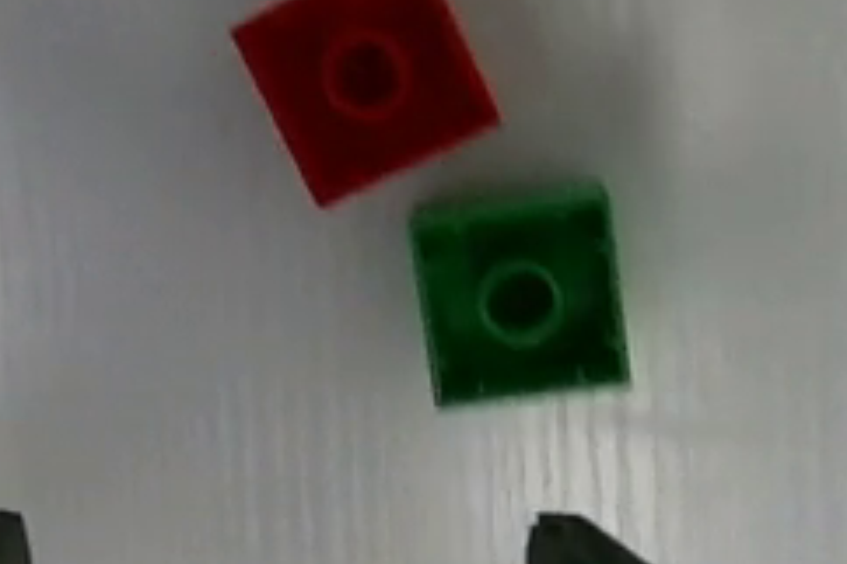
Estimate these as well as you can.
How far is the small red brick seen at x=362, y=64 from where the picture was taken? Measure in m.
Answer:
0.213 meters
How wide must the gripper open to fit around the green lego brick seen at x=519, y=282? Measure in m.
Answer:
0.031 meters
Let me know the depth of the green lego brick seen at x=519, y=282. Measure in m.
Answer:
0.219 meters
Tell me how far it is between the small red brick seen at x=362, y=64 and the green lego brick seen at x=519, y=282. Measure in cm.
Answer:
4.2 centimeters
